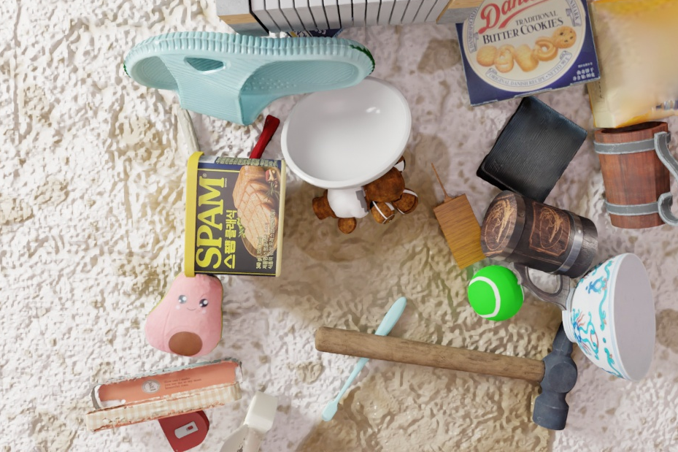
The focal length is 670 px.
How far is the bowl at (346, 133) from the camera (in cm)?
75.6
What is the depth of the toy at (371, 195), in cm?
77.9
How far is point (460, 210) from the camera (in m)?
0.796
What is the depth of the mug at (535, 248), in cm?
76.8
